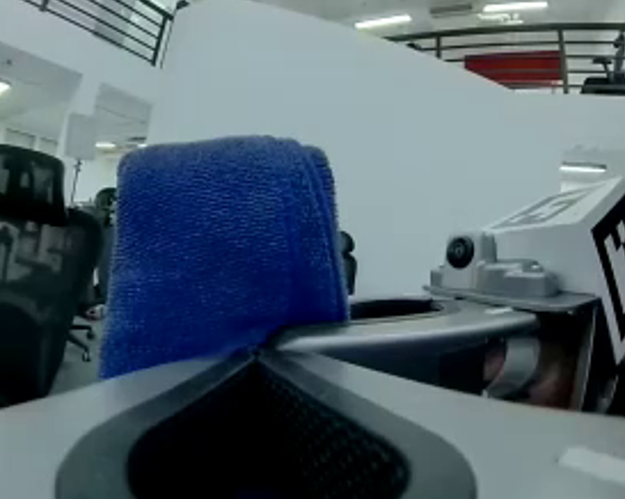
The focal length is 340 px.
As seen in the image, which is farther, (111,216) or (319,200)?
(111,216)

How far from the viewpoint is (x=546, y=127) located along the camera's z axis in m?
1.902

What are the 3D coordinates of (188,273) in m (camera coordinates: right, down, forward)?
(-0.039, 0.008, 0.106)

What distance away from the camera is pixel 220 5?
319.8 cm

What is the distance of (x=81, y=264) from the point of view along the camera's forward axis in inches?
29.34

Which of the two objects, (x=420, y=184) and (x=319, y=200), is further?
(x=420, y=184)

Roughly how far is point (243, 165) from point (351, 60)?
2788mm

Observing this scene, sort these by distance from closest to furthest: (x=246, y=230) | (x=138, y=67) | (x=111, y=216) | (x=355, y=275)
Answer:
1. (x=246, y=230)
2. (x=111, y=216)
3. (x=355, y=275)
4. (x=138, y=67)

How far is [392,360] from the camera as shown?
11.8 cm

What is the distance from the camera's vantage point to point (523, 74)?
10.777 ft

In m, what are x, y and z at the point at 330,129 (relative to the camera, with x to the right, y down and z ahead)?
(0.157, -0.917, 2.555)

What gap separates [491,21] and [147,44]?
6.117 meters

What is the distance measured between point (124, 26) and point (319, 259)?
4.697 meters

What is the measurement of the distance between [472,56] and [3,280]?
4516 millimetres

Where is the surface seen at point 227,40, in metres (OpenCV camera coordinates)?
(-0.848, -2.197, 3.112)

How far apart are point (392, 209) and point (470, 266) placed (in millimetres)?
2224

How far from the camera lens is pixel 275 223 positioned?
112 mm

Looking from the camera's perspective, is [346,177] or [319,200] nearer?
[319,200]

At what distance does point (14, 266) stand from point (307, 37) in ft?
9.328

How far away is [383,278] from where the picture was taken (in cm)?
236.2

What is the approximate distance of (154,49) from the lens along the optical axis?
3.610m

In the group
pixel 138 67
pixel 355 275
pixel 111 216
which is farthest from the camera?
pixel 138 67

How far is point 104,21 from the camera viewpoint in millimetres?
2856
